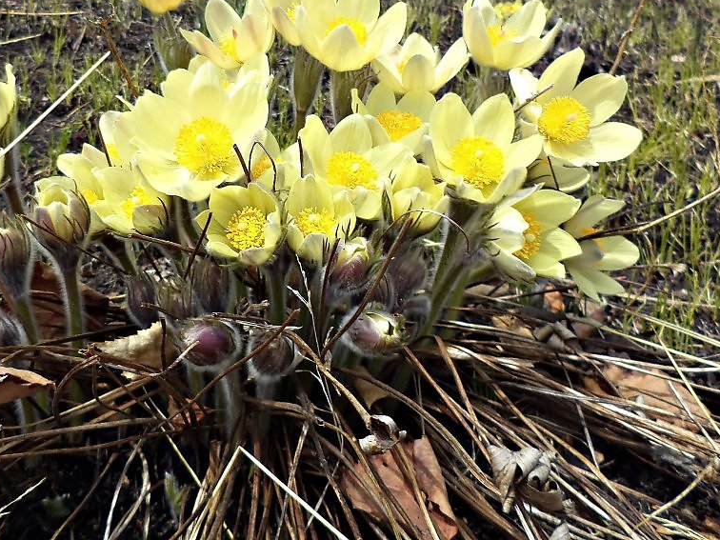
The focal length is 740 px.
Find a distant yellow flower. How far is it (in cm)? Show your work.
Pixel: (574, 111)
Edges: (513, 70), (631, 151)
Apparent size = √((631 - 513)² + (151 - 70)²) = 143 px
Actual size ≈ 6.2 cm
Depth = focal length · actual size / apparent size = 740 · 6.2 / 143 = 32.1 cm
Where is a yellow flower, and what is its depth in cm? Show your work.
Pixel: (198, 130)
Edges: (147, 178), (257, 76)
Apparent size = √((257 - 147)² + (178 - 76)²) = 150 px
Actual size ≈ 6.0 cm
Depth = focal length · actual size / apparent size = 740 · 6.0 / 150 = 29.6 cm
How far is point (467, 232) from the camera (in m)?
0.291
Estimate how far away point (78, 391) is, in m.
0.321
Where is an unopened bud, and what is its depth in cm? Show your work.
Pixel: (10, 256)
Edges: (3, 220), (19, 298)
Apparent size = √((19 - 3)² + (298 - 220)²) = 80 px
Actual size ≈ 3.2 cm
Depth = focal length · actual size / apparent size = 740 · 3.2 / 80 = 29.6 cm
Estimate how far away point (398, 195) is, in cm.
28.3
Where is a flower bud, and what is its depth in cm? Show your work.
Pixel: (61, 220)
Edges: (54, 177), (69, 269)
Apparent size = √((69 - 54)² + (269 - 177)²) = 93 px
Actual size ≈ 3.7 cm
Depth = focal length · actual size / apparent size = 740 · 3.7 / 93 = 29.4 cm
